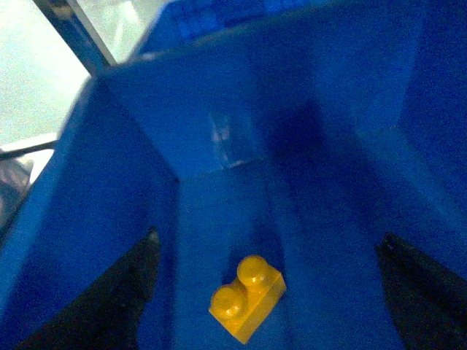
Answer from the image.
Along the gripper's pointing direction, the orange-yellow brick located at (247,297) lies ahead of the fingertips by 8.6 cm.
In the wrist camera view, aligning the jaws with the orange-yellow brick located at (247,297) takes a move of 0.0 cm left and 13.7 cm down.
